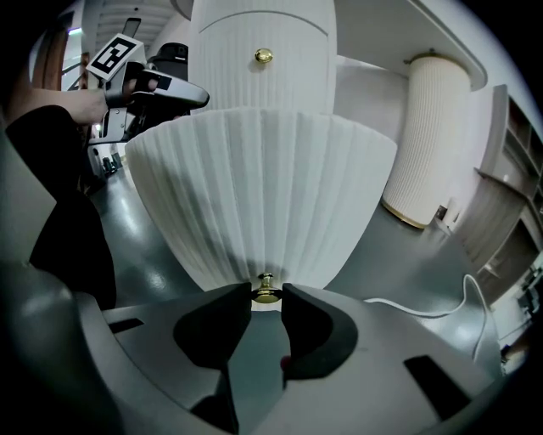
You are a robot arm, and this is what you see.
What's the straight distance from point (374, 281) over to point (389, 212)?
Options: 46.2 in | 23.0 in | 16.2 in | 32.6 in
16.2 in
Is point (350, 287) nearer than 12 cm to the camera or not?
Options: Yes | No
No
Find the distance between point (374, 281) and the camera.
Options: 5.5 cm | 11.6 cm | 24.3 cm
24.3 cm
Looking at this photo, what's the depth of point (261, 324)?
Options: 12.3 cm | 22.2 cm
22.2 cm
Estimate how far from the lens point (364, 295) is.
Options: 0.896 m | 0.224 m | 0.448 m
0.224 m
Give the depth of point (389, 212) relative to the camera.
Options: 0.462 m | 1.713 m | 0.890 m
0.462 m
